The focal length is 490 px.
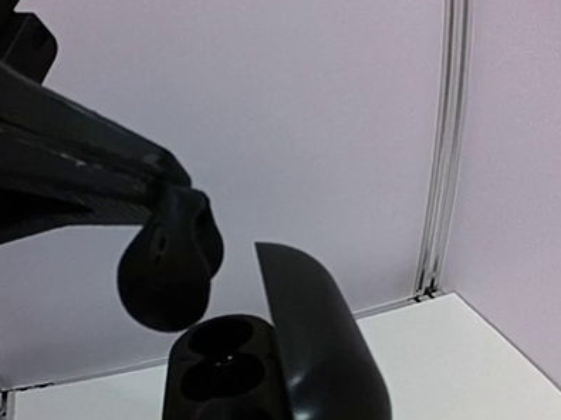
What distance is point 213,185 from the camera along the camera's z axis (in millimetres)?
622

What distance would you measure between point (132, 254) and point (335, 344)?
0.037m

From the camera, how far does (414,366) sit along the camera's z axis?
0.618 metres

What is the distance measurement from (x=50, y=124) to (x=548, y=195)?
0.621m

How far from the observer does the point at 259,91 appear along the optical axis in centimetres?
59.5

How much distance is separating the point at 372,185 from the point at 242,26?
30.4cm

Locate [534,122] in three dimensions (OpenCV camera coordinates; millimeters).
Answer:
(329, -117, 566)

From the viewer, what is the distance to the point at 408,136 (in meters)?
0.704

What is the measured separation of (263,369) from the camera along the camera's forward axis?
0.087 m

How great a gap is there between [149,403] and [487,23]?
0.677 meters

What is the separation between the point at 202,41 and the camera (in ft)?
1.787

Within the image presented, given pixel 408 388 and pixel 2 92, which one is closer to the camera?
pixel 2 92

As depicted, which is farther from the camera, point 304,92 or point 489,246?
point 489,246

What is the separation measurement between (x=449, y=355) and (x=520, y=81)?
1.262ft

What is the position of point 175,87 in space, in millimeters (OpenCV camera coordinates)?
(-122, -147, 554)

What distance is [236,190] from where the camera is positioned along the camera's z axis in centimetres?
63.8

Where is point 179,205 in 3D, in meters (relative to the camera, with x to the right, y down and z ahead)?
(-0.016, -0.001, 0.076)

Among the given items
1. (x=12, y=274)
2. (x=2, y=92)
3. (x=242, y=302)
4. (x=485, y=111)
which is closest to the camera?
(x=2, y=92)

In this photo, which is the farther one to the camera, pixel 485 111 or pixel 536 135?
pixel 485 111

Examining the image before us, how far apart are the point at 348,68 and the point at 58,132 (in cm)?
59.5

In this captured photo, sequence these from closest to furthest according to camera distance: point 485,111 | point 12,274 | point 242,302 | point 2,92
point 2,92
point 12,274
point 485,111
point 242,302

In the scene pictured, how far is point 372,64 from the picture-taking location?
0.636 m

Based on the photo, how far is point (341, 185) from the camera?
694mm
